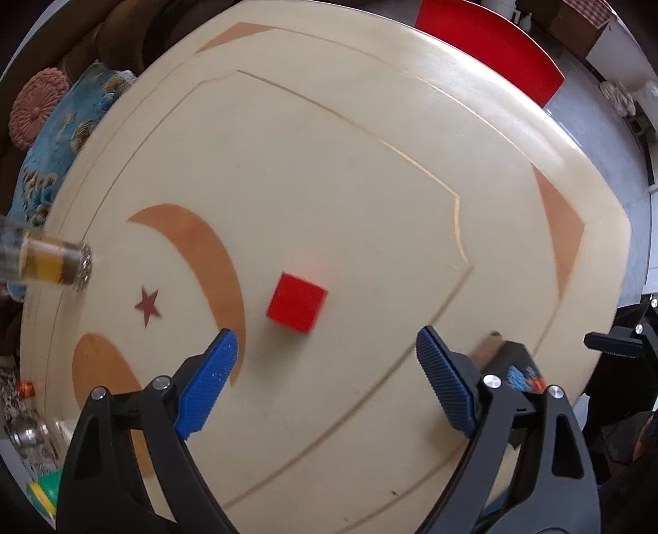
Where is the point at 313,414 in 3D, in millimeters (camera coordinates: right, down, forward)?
(-11, 111, 164)

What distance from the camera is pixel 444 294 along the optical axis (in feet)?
0.55

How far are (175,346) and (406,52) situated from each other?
38.6 cm

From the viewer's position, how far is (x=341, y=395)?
16.5 centimetres

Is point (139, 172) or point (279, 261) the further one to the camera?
point (139, 172)

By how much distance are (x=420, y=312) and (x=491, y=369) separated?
0.225 ft

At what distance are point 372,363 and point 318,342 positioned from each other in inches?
1.60

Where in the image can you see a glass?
(57,267)

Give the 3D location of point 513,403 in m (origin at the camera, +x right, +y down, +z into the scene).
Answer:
(0.058, 0.044, 0.055)

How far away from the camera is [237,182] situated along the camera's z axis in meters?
0.20

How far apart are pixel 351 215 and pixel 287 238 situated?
0.164 feet

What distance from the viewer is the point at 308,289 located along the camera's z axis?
0.488 ft

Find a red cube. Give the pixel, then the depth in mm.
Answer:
(296, 303), 148 mm

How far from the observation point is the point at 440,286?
170 mm

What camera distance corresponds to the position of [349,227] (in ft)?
0.60

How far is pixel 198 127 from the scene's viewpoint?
211mm

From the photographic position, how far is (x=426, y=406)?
0.16 metres

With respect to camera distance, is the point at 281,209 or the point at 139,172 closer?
the point at 281,209

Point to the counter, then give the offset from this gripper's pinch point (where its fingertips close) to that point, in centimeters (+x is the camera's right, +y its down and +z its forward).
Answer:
[370,164], offset (3.2, -11.4, 5.7)
